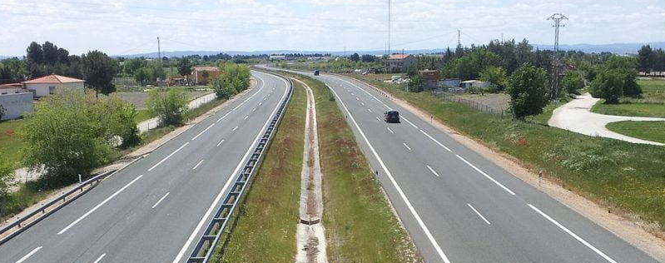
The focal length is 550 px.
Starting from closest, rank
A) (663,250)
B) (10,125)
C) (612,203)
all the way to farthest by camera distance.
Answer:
(663,250) < (612,203) < (10,125)

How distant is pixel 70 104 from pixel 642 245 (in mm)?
39206

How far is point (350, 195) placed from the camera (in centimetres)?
3250

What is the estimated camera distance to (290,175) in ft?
126

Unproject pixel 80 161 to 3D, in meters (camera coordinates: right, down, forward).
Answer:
(-17.24, 2.03, 37.66)

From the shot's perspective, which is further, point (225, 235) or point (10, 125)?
point (10, 125)

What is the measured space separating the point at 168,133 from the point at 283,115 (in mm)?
14774

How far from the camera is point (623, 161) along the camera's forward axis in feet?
110

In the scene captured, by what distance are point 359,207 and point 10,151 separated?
43.8 metres

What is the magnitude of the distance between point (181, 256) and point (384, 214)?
10.6 metres

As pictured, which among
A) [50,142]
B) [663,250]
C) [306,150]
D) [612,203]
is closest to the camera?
[663,250]

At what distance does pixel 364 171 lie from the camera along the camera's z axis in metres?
36.3

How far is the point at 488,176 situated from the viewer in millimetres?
34254

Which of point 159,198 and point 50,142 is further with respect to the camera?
point 50,142

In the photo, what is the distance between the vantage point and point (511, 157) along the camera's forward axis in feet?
133

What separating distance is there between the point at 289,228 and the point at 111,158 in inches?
833

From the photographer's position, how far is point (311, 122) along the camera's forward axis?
69402 millimetres

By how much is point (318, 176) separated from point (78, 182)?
1623 centimetres

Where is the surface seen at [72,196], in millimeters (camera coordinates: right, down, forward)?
(-14299, 3558, 30295)

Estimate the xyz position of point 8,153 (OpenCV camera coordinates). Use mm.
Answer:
(-32296, 2214, 55072)

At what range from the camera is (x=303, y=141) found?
54.1m

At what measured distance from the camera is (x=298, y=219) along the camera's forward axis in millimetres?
29993

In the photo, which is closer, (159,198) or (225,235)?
(225,235)
